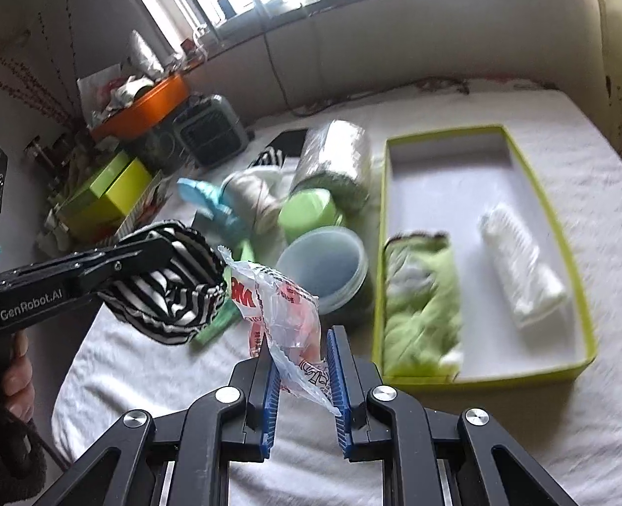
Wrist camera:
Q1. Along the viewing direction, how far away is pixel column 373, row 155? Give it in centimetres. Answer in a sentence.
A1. In camera coordinates, pixel column 373, row 155 has a depth of 39.1 centimetres.

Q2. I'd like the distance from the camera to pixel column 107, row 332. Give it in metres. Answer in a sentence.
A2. Seen from the camera, pixel column 107, row 332 lies at a depth of 0.372 metres.

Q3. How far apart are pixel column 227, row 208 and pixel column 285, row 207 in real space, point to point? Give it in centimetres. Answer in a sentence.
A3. The actual distance between pixel column 227, row 208 and pixel column 285, row 207 is close to 9.2 centimetres.

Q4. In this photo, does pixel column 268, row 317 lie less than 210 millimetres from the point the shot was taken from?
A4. Yes

